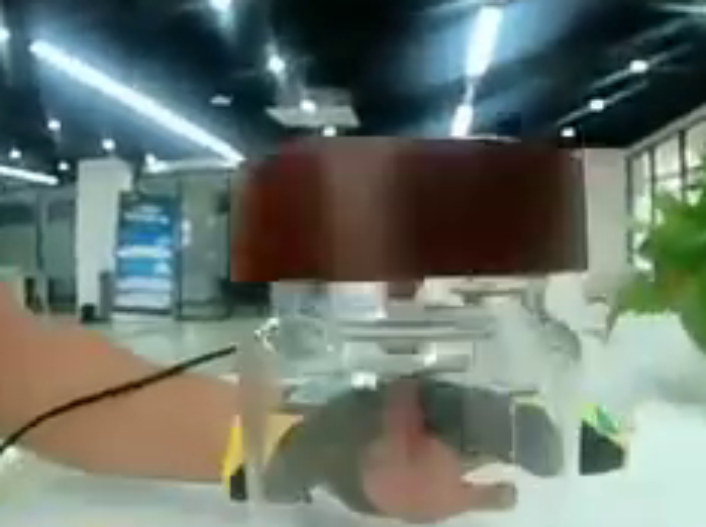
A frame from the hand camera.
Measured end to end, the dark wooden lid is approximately 2.6 inches.
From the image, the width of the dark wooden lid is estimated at 0.9 inches.
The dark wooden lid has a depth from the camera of 4.2 inches.
